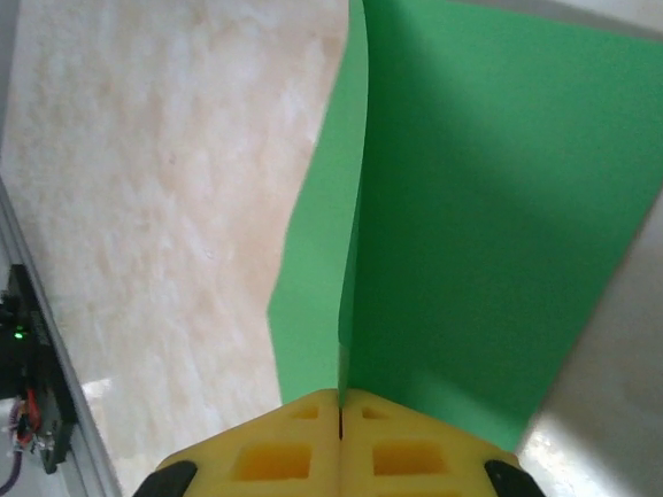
[request] Which is at less depth: the spot at (55, 136) or the spot at (609, 214)?
[reply] The spot at (609, 214)
[request] how far between the spot at (271, 257) and the spot at (351, 254)
No need to be exact.
[reply] 5 cm
[request] Can you tell me which is farther away, the spot at (246, 80) or the spot at (351, 254)?
[reply] The spot at (246, 80)
[request] In this picture, how far from the camera is the spot at (534, 374)? No need to be exact.
[reply] 10 cm
